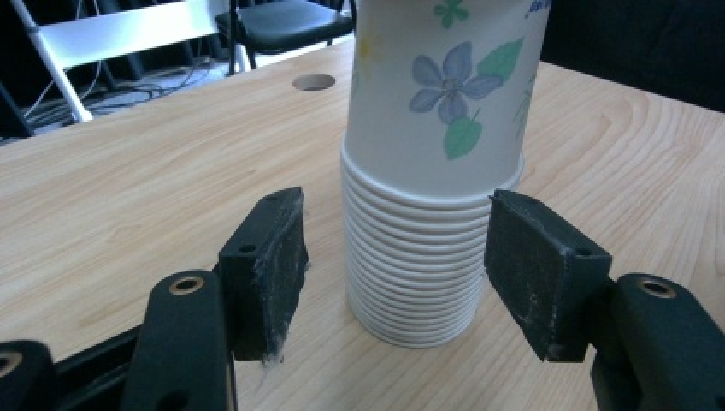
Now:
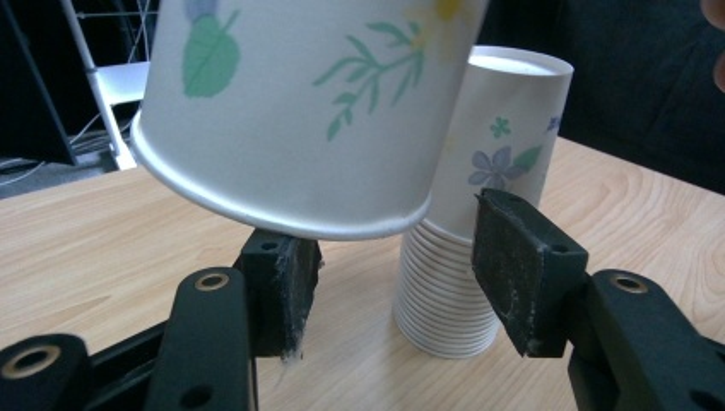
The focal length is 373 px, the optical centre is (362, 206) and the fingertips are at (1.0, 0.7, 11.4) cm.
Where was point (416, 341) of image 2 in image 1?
[374, 330]
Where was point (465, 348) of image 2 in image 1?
[435, 334]
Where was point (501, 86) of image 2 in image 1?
out of view
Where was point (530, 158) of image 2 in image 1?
[505, 62]
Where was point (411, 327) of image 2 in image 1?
[367, 315]
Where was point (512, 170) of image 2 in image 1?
[476, 84]
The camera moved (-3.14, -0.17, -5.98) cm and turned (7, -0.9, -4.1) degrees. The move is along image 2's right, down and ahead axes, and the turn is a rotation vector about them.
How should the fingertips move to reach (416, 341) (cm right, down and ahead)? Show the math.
In image 1: (374, 330)
Lens distortion: small
Corrected for the turn = (374, 330) rotated by (-7, 0.9, 4.1) degrees = (370, 384)
Parallax in x = 370 − 416 = -46 px
Pixels from centre = 370 − 362 = 8 px
Depth = (focal length × move right − pixels from centre × move ahead) ÷ parallax = (373 × (-3.14) − 8 × (-5.98)) ÷ (-46) = (-1171.22 − (-47.84)) ÷ (-46) = -1123.38 ÷ (-46) = 24.4 cm
Right of the camera = (x − centre x) × depth ÷ focal length = (416 − 362) × 24.4 ÷ 373 = 3.5 cm
Down from the camera = (y − centre y) × depth ÷ focal length = (341 − 206) × 24.4 ÷ 373 = 8.8 cm
From the fingertips = (right, down, depth) − fingertips = (3.5, 8.8, 24.4) − (1.0, 0.7, 11.4) = (2.5, 8.1, 13.0) cm
Between the fingers? no
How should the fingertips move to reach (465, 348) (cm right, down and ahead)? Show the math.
In image 1: (435, 334)
Lens distortion: small
Corrected for the turn = (435, 334) rotated by (-7, 0.9, 4.1) degrees = (434, 393)
Parallax in y = 393 − 348 = 45 px
Pixels from centre = 393 − 206 = 187 px
Depth = (focal length × move down − pixels from centre × move ahead) ÷ parallax = (373 × (-0.17) − 187 × (-5.98)) ÷ 45 = (-63.41 − (-1118.26)) ÷ 45 = 1054.85 ÷ 45 = 23.4 cm
Right of the camera = (x − centre x) × depth ÷ focal length = (465 − 362) × 23.4 ÷ 373 = 6.5 cm
Down from the camera = (y − centre y) × depth ÷ focal length = (348 − 206) × 23.4 ÷ 373 = 8.9 cm
From the fingertips = (right, down, depth) − fingertips = (6.5, 8.9, 23.4) − (1.0, 0.7, 11.4) = (5.5, 8.2, 12.0) cm
Between the fingers? no
